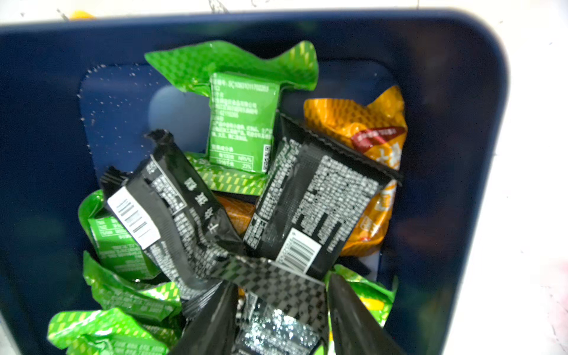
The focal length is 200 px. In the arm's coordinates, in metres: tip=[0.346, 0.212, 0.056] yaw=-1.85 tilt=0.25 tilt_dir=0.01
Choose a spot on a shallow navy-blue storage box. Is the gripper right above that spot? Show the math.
Shallow navy-blue storage box: at (440, 53)
Spot straight below the gripper: (282, 288)
Offset right in the picture ≈ 0.051 m
Offset up in the picture ≈ 0.092 m
Picture right, in the arm's axes = (cos(yaw), sin(yaw)) = (cos(-1.85), sin(-1.85)) = (-0.276, -0.961)
Picture up, in the arm's axes = (-sin(yaw), cos(yaw)) = (0.961, -0.276)
Move = offset right * picture right + offset up * picture up = 0.051 * (-0.276, -0.961) + 0.092 * (0.961, -0.276) = (0.074, -0.074) m
Goal = tip + move = (0.346, 0.212) + (0.074, -0.074) = (0.420, 0.138) m
Length of the move = sqrt(0.074^2 + (-0.074)^2) = 0.105 m
Lined up (within 0.02 m)? 0.105 >= 0.02, so no
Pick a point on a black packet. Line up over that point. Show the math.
Black packet: at (324, 180)
Spot straight below the gripper: (282, 288)
Offset right in the picture ≈ 0.017 m
Offset up in the picture ≈ 0.051 m
Picture right, in the arm's axes = (cos(yaw), sin(yaw)) = (cos(-1.85), sin(-1.85)) = (-0.276, -0.961)
Picture up, in the arm's axes = (-sin(yaw), cos(yaw)) = (0.961, -0.276)
Move = offset right * picture right + offset up * picture up = 0.017 * (-0.276, -0.961) + 0.051 * (0.961, -0.276) = (0.044, -0.030) m
Goal = tip + move = (0.346, 0.212) + (0.044, -0.030) = (0.390, 0.182) m
Length of the move = sqrt(0.044^2 + (-0.030)^2) = 0.053 m
Lined up before the move (within 0.02 m)? 0.053 >= 0.02, so no
